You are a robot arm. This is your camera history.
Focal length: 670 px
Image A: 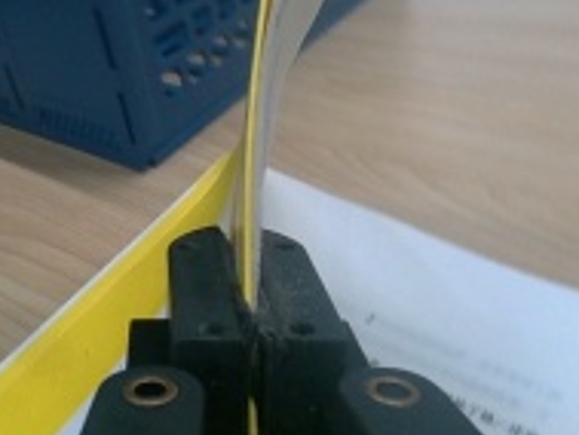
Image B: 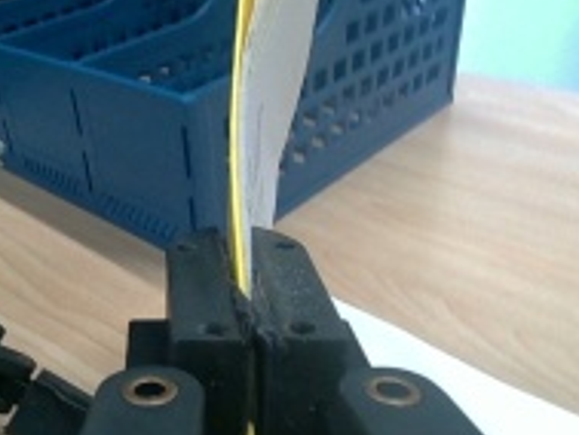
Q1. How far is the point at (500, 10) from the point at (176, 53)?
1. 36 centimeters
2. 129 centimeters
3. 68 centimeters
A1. 2

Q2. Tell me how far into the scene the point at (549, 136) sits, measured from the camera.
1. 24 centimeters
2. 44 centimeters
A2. 2

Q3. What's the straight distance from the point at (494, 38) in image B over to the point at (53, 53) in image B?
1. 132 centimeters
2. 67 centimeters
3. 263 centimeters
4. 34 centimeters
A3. 1

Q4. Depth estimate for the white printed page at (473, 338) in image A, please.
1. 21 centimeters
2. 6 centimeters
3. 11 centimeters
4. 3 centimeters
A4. 1

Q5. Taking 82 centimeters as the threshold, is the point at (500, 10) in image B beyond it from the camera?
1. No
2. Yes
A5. 2

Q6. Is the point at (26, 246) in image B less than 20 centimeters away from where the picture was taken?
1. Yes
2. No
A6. 2

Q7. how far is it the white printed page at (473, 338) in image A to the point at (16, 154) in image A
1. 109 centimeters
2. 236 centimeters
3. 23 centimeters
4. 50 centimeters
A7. 3

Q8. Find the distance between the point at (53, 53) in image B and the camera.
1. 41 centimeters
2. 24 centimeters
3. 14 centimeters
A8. 1

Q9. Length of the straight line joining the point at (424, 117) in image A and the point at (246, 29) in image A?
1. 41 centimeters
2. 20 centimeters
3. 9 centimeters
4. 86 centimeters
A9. 3

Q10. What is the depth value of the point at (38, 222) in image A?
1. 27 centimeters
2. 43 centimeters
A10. 1

